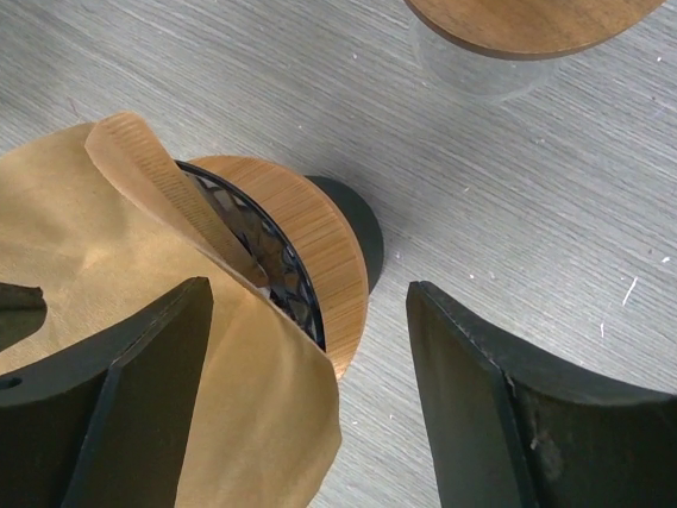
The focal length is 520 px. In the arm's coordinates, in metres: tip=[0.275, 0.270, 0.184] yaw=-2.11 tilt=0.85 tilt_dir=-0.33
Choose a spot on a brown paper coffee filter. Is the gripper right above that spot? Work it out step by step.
Brown paper coffee filter: pixel (37, 225)
Where the gripper would land: (323, 279)
Error right in the picture ≈ -0.063 m
Error up in the picture ≈ 0.019 m
Picture right, in the arm's axes = (cos(yaw), sin(yaw)) = (cos(-2.11), sin(-2.11)) = (-0.513, -0.858)
Picture up, in the arm's axes = (-sin(yaw), cos(yaw)) = (0.858, -0.513)
Move = error right × picture right + error up × picture up = -0.063 × (-0.513, -0.858) + 0.019 × (0.858, -0.513) = (0.049, 0.044) m
New position = tip + move = (0.275, 0.270) + (0.049, 0.044) = (0.324, 0.314) m
Distance to move = √(0.049² + 0.044²) = 0.066 m
Lined up (within 0.02 m)? 0.066 ≥ 0.02, so no
